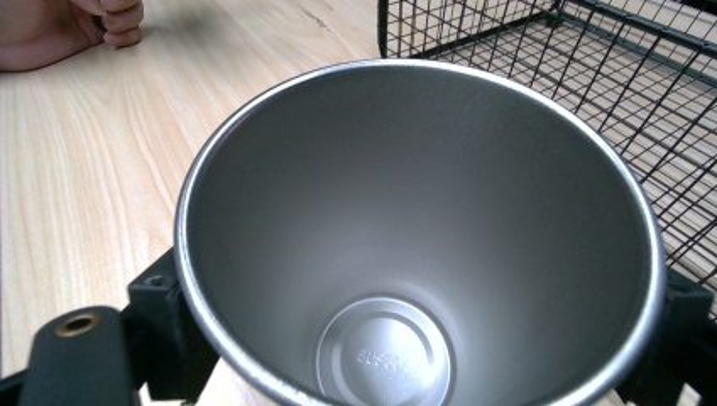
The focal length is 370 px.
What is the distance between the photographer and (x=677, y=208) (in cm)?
20.4

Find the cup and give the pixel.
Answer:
[415, 246]

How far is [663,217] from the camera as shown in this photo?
20.1 centimetres

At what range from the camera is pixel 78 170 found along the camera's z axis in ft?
0.743

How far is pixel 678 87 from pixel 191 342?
0.363 metres

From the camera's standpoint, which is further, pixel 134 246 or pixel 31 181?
pixel 31 181

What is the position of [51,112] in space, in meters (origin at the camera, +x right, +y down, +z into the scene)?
(-0.221, -0.065, 0.263)

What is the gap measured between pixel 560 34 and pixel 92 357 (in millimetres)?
397

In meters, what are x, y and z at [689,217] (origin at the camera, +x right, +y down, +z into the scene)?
(0.181, 0.008, 0.200)

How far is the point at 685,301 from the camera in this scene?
61 millimetres

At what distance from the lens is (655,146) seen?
9.29 inches

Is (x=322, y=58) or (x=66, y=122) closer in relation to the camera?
(x=66, y=122)

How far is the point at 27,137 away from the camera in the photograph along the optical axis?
9.66 inches

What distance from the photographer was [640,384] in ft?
0.222

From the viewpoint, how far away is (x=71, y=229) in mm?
198

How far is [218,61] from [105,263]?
194 mm

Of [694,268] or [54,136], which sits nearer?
[694,268]

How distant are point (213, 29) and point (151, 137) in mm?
155
